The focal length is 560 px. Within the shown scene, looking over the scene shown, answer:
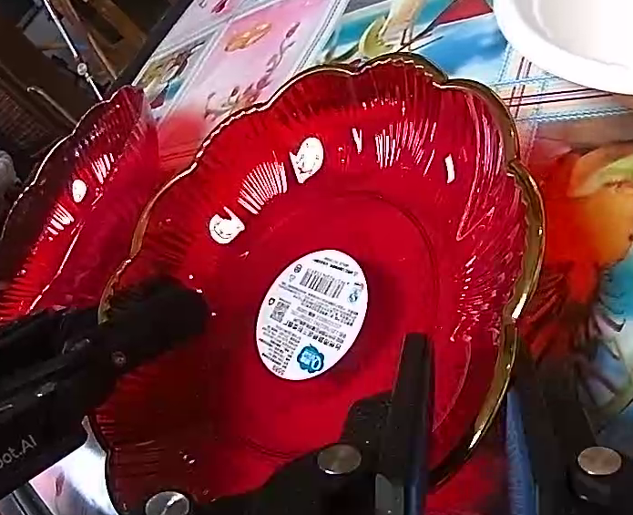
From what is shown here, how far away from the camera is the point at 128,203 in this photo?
0.949ft

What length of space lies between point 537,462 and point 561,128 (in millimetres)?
126

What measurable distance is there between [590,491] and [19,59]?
405.0cm

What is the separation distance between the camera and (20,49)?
327.3 centimetres

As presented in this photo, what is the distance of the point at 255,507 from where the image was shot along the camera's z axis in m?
0.075

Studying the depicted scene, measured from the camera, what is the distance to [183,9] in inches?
23.21

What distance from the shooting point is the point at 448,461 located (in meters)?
0.108

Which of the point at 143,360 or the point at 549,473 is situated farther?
the point at 143,360

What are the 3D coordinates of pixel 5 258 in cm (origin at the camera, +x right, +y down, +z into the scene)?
(-24.6, 0.6, 39.0)

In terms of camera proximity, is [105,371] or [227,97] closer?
[105,371]

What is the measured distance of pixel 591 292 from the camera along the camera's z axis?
5.29 inches

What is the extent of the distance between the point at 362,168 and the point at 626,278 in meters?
0.095

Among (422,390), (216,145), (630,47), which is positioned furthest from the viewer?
(216,145)

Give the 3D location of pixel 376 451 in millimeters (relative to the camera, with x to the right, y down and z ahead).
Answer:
(8, 31, 85)

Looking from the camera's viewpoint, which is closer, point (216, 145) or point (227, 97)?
point (216, 145)

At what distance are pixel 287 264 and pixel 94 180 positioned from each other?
25.4 cm

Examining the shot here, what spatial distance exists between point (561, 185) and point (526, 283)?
6.6 cm

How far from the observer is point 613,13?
0.535 feet

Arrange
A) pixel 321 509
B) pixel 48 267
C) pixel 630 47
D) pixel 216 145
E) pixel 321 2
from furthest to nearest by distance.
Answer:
pixel 48 267 → pixel 321 2 → pixel 216 145 → pixel 630 47 → pixel 321 509

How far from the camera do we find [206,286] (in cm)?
21.4

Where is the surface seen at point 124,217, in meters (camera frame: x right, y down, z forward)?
(-0.104, -0.019, 0.287)

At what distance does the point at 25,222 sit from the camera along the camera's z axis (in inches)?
15.79

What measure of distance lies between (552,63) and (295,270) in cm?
10.6
